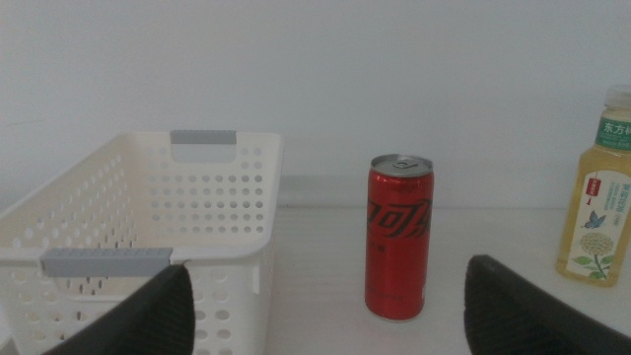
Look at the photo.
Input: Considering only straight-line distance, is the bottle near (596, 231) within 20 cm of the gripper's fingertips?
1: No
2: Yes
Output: 1
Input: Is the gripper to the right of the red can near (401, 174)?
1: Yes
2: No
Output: 2
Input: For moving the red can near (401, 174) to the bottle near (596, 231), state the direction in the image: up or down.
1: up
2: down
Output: 2
